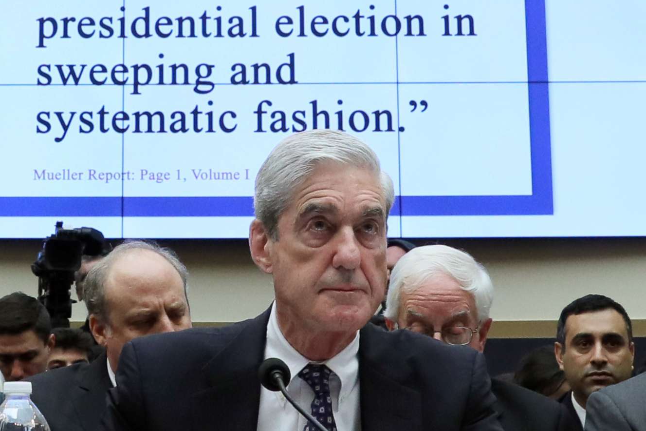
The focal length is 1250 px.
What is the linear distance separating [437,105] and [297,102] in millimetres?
613

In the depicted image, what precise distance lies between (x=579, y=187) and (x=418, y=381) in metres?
3.59

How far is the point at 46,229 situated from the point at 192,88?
884 mm

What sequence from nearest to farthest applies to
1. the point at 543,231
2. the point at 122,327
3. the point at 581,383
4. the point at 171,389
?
1. the point at 171,389
2. the point at 122,327
3. the point at 581,383
4. the point at 543,231

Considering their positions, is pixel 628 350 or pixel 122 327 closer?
pixel 122 327

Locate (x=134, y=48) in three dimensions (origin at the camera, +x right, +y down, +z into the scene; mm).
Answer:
(-837, -741, 5512)

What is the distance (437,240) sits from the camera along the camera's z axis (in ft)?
17.9

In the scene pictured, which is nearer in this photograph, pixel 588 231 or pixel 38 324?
pixel 38 324

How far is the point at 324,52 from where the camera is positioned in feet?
18.2

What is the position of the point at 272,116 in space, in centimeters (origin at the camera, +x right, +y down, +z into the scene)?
(-22, -43, 546)

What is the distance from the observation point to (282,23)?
18.2 ft

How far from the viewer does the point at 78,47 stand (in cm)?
548

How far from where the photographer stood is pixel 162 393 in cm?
197

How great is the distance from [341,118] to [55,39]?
1310 millimetres

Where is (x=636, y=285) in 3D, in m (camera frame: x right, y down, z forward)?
(1.37, 0.31, 5.57)

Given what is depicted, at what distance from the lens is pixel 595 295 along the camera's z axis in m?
4.35

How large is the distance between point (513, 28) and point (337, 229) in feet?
12.4

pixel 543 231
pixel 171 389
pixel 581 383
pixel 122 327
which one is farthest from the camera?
pixel 543 231

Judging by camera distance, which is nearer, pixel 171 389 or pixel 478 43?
pixel 171 389

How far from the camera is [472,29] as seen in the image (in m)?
5.54

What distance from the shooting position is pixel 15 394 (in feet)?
5.56

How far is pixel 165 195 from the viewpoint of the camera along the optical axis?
541 centimetres

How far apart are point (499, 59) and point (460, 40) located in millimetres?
190
